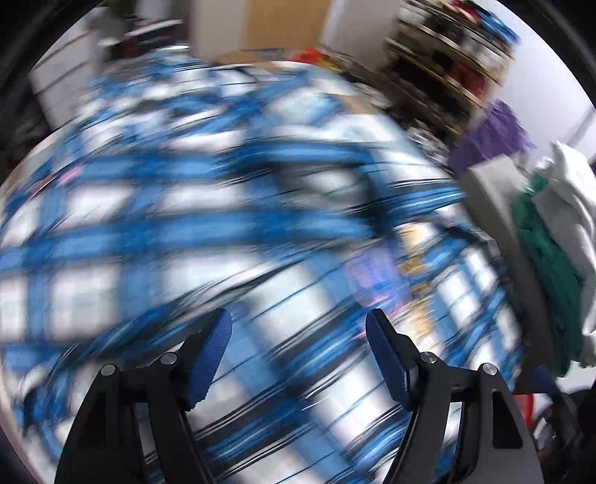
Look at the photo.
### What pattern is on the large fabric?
It has a plaid pattern of blue, white and dark lines.

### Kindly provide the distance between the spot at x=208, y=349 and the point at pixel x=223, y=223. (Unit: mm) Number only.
80

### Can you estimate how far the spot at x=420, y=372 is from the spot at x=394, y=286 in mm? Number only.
87

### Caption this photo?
A two-fingered gripper hovers over a large, rumpled piece of fabric in a cluttered room.

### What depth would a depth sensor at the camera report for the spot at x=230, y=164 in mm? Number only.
158

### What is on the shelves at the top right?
Shoes

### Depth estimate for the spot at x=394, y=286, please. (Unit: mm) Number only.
146

